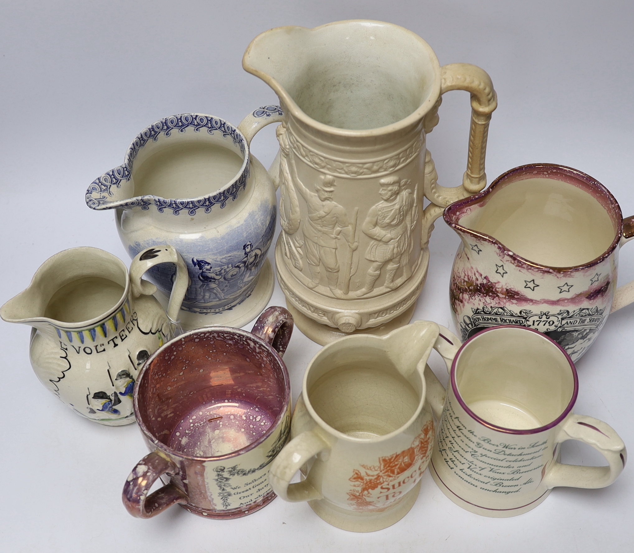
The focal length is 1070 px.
> teleop here, will the blue and white transfer printed jug at pixel <199, 210> fit between the pads at 7.2 centimeters open? Answer in JSON.
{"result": false}
